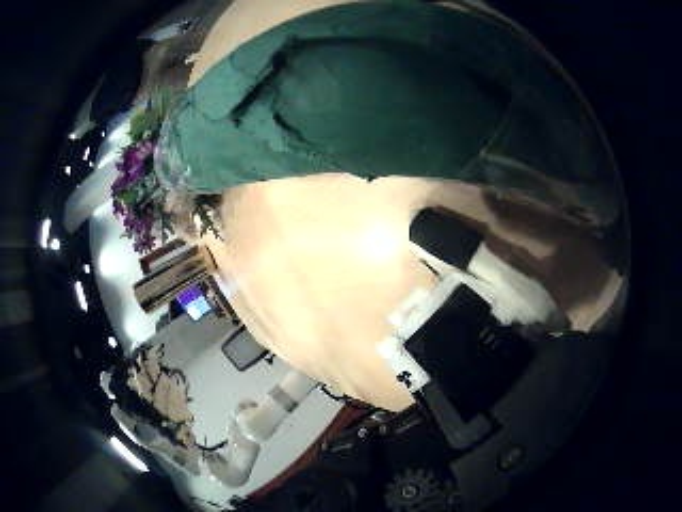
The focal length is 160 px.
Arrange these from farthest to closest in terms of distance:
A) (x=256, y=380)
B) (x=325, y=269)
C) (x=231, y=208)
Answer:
1. (x=256, y=380)
2. (x=231, y=208)
3. (x=325, y=269)

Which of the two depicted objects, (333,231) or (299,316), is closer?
(333,231)

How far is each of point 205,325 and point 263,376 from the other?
118.0 centimetres

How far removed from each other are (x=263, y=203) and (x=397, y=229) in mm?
116

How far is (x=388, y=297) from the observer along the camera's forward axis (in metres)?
0.099

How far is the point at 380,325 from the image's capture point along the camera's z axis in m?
0.116

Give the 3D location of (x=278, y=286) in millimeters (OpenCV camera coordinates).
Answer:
(-71, 44, 194)

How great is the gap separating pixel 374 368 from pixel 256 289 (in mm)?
213

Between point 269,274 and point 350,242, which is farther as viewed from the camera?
point 269,274

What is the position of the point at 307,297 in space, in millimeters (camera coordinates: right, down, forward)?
(-28, 46, 159)

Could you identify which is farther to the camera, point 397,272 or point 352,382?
point 352,382

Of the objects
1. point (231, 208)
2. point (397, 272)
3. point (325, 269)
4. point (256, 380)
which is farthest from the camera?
point (256, 380)

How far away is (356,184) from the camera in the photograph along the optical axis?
0.259 feet

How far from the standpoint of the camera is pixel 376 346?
0.132m

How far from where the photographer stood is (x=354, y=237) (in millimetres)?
94

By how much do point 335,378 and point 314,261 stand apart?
255 millimetres

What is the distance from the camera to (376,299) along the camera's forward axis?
10.6 cm

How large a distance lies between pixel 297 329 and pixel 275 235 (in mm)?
156

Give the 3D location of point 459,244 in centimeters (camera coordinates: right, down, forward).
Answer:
(3.8, -0.2, 4.2)

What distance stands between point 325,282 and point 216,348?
286.3cm

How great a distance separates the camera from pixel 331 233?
0.104 metres

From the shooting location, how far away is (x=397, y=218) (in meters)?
0.075

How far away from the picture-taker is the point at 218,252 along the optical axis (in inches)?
13.29
